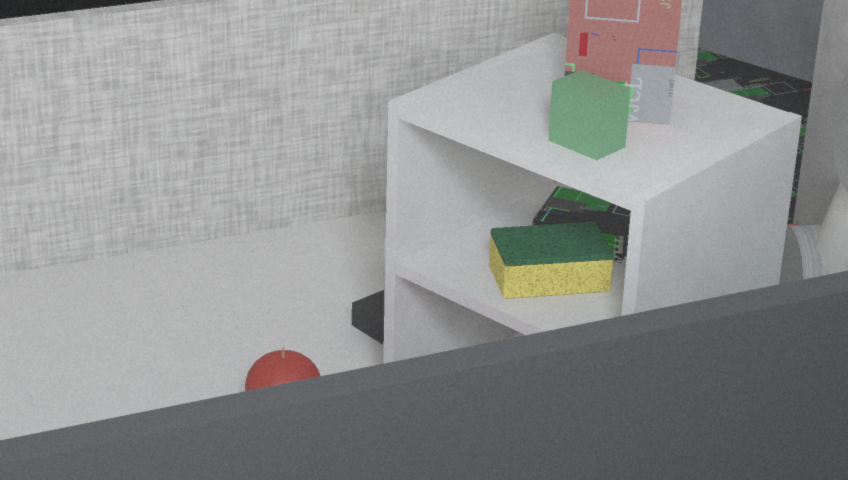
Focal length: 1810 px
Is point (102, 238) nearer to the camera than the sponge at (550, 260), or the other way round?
The sponge at (550, 260), I think.
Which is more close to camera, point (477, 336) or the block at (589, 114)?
The block at (589, 114) is the nearer one.
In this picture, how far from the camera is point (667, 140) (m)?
Close to 1.54 m.
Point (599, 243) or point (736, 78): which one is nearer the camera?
Going with point (599, 243).
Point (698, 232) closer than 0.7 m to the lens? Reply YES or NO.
NO
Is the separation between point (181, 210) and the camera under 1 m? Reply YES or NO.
NO
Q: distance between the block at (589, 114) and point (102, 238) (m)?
0.72 m or so.
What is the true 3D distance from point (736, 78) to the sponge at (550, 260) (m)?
~3.33 m
